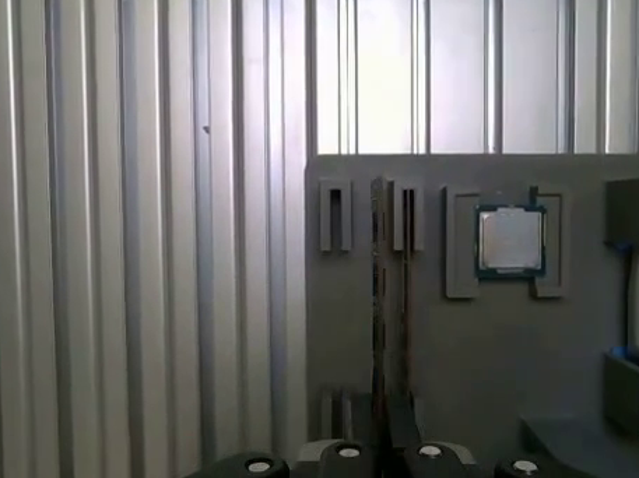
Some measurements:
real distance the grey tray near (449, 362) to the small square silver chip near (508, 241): 7 centimeters
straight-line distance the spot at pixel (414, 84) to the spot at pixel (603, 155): 11 centimeters
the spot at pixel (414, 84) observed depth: 29 centimeters
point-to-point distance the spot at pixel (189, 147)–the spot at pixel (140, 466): 18 centimeters
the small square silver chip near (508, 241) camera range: 28 centimeters
